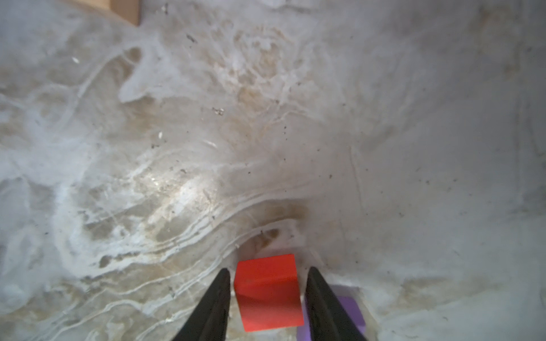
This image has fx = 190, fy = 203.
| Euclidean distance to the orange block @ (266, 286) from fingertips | 0.9 cm |
